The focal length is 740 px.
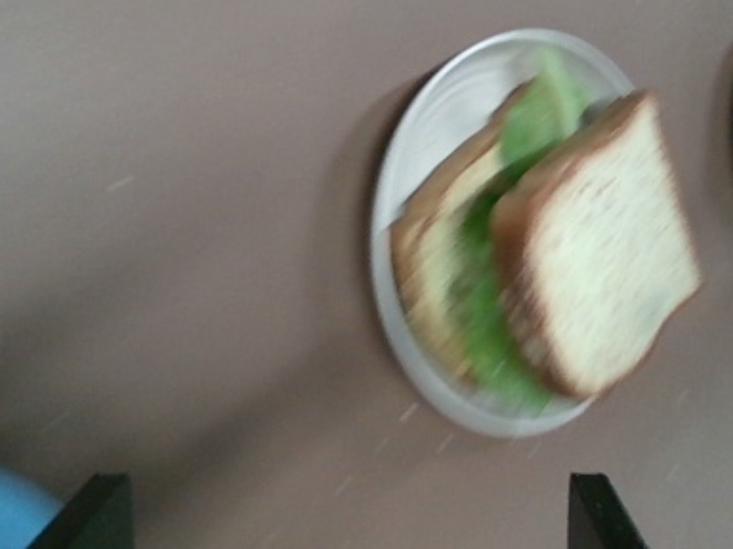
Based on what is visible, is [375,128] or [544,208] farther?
[375,128]

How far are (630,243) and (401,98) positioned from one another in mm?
127

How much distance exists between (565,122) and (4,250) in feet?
0.88

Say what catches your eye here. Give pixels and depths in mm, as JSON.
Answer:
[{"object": "sandwich", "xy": [592, 250], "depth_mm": 321}, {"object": "beige plate", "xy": [403, 155], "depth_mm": 336}]

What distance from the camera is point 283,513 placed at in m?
0.33

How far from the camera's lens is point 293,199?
1.059 feet

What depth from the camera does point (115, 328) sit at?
0.942 ft

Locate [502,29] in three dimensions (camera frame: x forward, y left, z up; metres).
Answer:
(0.378, -0.072, 0.129)

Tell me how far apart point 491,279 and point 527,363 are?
0.131 ft

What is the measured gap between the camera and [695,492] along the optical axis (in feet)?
1.63

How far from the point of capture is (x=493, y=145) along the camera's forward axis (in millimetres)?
353

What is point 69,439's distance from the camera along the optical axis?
28.2cm

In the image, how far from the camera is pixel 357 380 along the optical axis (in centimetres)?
34.8

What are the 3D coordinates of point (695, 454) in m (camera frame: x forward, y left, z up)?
(0.495, -0.221, -0.120)

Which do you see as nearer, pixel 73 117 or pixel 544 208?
pixel 73 117

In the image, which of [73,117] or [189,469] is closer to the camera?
[73,117]

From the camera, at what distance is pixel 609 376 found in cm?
33.1

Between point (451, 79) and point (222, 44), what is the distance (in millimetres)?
111
